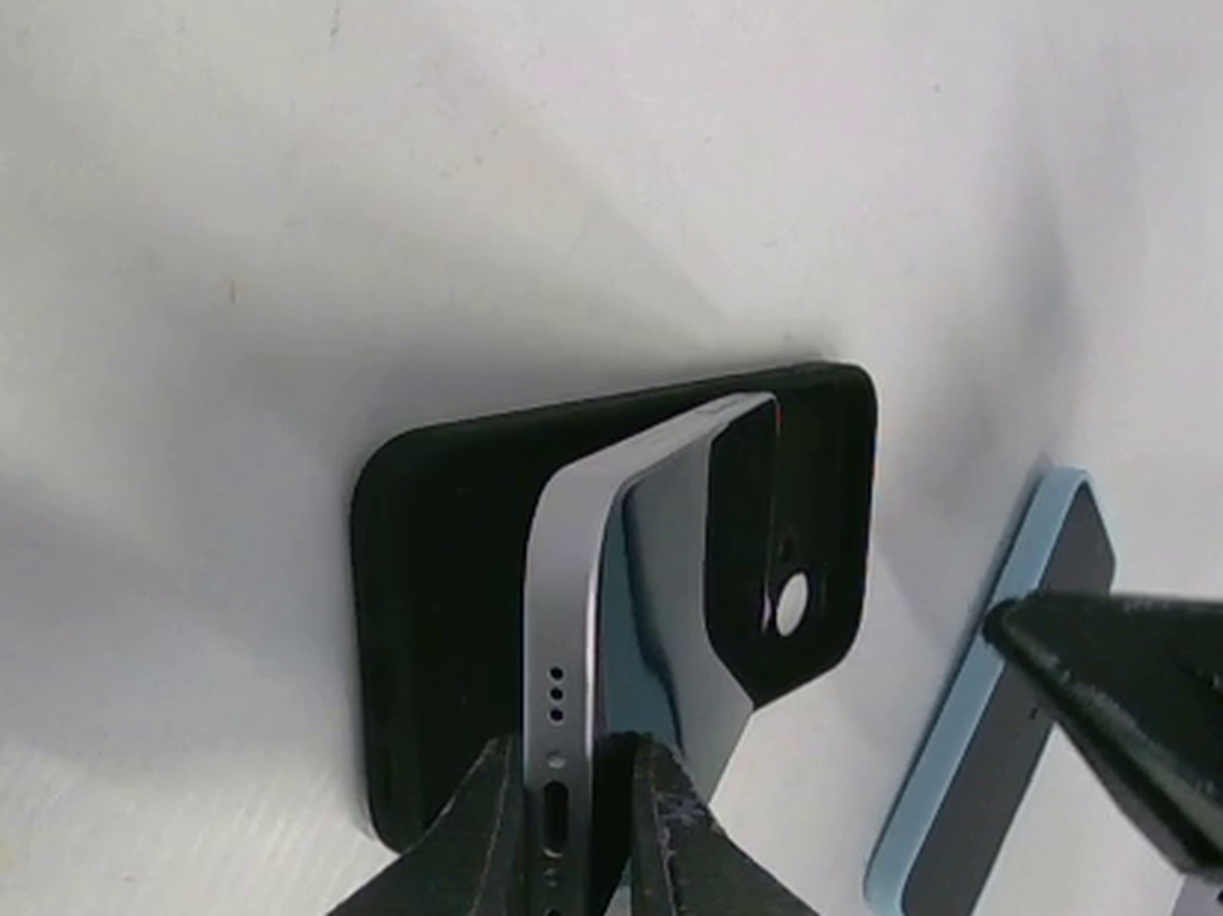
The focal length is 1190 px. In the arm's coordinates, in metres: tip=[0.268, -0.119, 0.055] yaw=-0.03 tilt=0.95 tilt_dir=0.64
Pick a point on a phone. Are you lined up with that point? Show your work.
Phone: pixel (650, 539)
Going straight down, the gripper lands at: (324, 656)
Gap right in the image: about 0.014 m
Gap up in the image: about 0.026 m
Image right, in the arm's axes = (cos(yaw), sin(yaw)) = (cos(-0.03), sin(-0.03)) = (1.000, -0.030)
Image up, in the arm's axes = (-sin(yaw), cos(yaw)) = (0.030, 1.000)
Move = gap right * image right + gap up * image up = 0.014 * (1.000, -0.030) + 0.026 * (0.030, 1.000) = (0.015, 0.026) m
New position = tip + move = (0.268, -0.119) + (0.015, 0.026) = (0.283, -0.093) m
Length of the move = sqrt(0.015^2 + 0.026^2) = 0.030 m
Lined up (within 0.02 m)? 0.030 >= 0.02, so no
